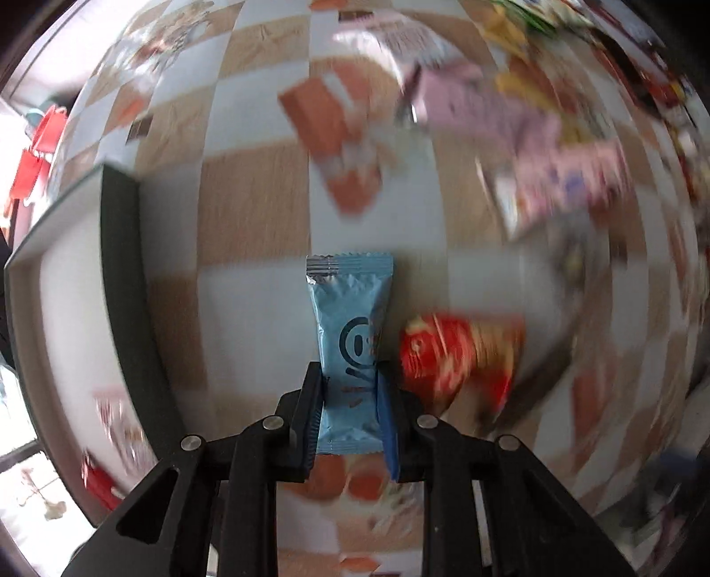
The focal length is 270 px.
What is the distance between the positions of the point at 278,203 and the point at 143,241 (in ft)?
0.302

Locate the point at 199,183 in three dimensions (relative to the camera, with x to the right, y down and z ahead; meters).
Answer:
(-0.085, -0.067, 0.127)

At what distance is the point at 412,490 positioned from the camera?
0.131 m

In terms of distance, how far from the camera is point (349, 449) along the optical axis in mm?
105

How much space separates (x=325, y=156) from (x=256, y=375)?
11.7cm

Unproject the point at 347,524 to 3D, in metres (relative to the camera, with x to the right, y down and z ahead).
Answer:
(-0.001, 0.144, 0.134)

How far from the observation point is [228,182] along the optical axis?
0.127 metres

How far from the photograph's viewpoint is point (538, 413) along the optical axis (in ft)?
0.414

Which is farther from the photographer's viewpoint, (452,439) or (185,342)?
(185,342)

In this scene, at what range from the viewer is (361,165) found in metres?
0.124

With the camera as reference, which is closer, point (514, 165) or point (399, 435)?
point (399, 435)

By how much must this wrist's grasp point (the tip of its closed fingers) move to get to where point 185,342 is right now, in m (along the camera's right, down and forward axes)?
(-0.091, -0.012, 0.001)

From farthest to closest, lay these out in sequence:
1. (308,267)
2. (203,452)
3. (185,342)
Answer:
1. (185,342)
2. (308,267)
3. (203,452)

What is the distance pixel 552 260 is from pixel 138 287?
0.787ft

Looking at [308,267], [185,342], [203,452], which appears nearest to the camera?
[203,452]

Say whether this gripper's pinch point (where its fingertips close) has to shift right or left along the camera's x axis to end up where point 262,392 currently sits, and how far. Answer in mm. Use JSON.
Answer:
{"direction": "left", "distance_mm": 45}

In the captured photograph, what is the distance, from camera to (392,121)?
0.122m

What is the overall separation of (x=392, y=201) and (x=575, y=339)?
0.451ft

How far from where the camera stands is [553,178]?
11.9cm

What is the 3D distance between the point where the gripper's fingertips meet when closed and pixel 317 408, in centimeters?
3.9

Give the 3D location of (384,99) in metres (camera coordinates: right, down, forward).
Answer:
(0.019, -0.113, 0.121)

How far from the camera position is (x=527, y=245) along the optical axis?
0.122 metres

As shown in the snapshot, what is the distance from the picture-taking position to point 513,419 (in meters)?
0.127

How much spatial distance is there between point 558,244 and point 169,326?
0.752 feet

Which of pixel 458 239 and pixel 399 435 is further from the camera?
pixel 458 239

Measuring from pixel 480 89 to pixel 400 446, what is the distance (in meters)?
0.184

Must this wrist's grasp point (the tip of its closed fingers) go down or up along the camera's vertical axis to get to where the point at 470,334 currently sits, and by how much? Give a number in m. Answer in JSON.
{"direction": "up", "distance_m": 0.021}
